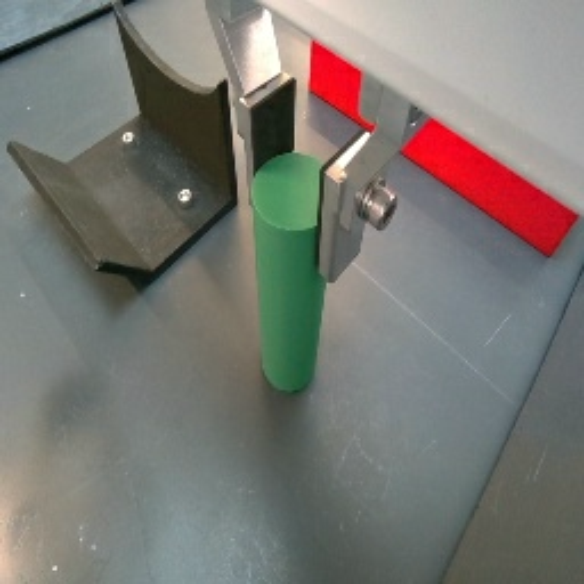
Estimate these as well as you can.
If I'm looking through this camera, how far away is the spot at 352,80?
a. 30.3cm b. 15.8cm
a
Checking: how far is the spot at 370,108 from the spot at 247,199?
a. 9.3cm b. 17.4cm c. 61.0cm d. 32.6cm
b
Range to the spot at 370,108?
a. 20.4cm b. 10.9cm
b
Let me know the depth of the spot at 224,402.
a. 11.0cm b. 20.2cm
b
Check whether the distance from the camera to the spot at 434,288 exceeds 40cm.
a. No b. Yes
a
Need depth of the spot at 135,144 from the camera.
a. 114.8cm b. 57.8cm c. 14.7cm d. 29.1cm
d
